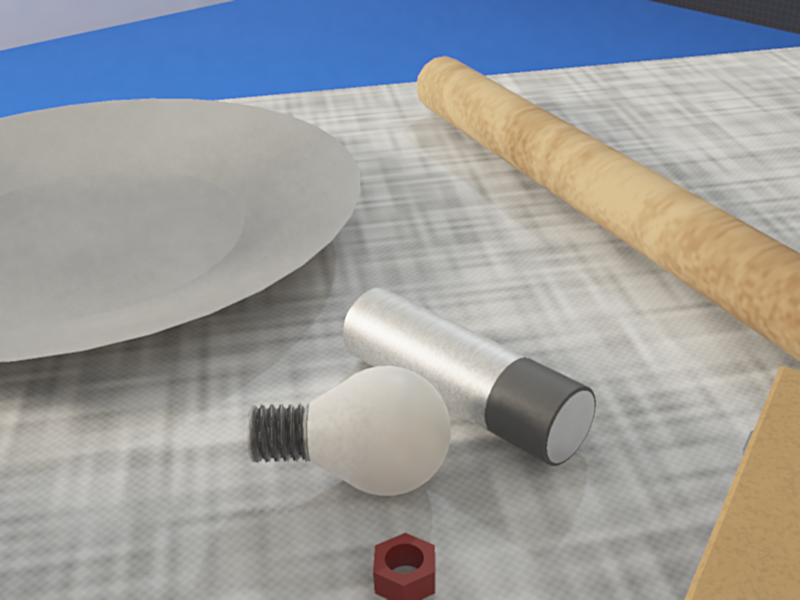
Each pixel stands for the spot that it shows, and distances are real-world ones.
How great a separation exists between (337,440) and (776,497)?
107 millimetres

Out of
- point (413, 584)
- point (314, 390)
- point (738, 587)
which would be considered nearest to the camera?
point (738, 587)

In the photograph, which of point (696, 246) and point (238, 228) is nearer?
point (696, 246)

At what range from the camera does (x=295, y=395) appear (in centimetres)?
26.0

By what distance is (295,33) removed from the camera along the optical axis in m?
3.550

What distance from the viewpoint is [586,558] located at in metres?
0.206

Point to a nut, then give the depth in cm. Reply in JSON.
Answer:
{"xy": [401, 556], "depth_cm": 20.5}

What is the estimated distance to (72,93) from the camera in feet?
10.055

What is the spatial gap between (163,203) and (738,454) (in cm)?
22.5

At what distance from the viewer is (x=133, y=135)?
15.70 inches

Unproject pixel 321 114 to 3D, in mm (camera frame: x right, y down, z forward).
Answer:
(-37, -86, 444)

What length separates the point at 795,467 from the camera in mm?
130

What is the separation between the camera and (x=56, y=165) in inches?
15.21

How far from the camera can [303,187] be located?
1.131 ft

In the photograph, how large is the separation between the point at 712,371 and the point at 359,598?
0.121m

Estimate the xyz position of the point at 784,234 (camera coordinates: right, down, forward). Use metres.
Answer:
(0.132, -0.022, 0.327)

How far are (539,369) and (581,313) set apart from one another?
64mm

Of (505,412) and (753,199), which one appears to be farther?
(753,199)
